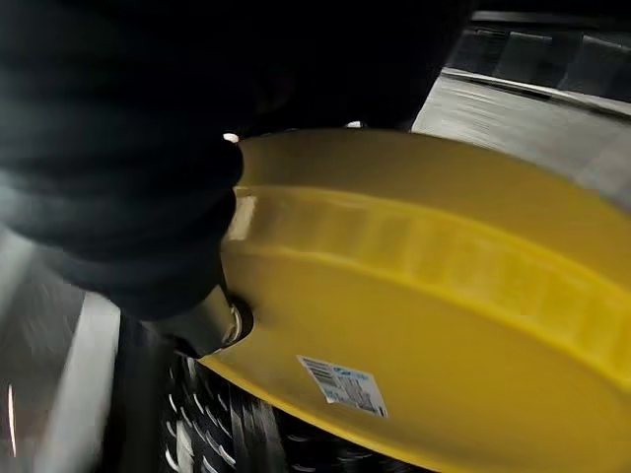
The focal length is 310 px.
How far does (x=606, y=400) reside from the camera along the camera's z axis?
0.07m

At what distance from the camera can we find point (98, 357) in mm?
153

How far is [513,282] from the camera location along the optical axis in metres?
0.06

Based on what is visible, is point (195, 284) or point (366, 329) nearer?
point (195, 284)

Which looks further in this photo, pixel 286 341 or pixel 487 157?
pixel 286 341

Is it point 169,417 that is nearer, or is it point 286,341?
point 286,341

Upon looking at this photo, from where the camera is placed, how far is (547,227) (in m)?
0.07

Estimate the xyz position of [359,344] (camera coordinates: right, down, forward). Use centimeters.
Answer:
(2.0, 3.2, 10.8)

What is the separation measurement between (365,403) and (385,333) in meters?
0.07

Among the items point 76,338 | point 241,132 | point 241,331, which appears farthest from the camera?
point 76,338

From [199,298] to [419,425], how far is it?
130 mm

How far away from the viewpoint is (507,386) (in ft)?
0.29

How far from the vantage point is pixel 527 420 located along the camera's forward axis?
4.07 inches

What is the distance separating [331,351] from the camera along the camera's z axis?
0.397 feet

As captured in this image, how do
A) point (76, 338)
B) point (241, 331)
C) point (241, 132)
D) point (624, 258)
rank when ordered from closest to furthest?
point (624, 258), point (241, 132), point (241, 331), point (76, 338)

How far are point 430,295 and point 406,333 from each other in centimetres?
3.1

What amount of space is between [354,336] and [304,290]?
0.03 m

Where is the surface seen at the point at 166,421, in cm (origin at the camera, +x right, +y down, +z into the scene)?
(-6.6, 8.3, 15.3)

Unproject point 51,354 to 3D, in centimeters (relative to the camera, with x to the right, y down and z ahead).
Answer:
(-13.2, 5.4, 16.5)

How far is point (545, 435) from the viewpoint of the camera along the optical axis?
107 millimetres

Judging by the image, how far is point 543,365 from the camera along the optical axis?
0.07 meters

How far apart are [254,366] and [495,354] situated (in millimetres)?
117

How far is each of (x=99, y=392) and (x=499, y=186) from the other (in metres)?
0.18
